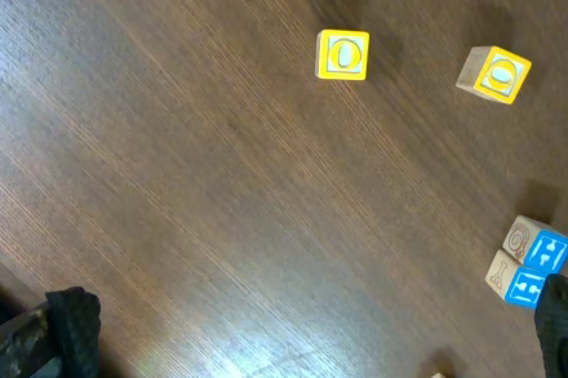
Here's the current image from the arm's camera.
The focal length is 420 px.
Left or right: where is the yellow block at (344, 45) relative to the jaws?
right
State the up/down offset of the yellow block at (344, 45) from the gripper's pointing line in the end effector's frame. Answer in cm. Just the number. Use signs: + is up.
2.1
How far must the end effector move forward until its tips are level with the yellow block at (344, 45) (cm)? Just the number.
20.1
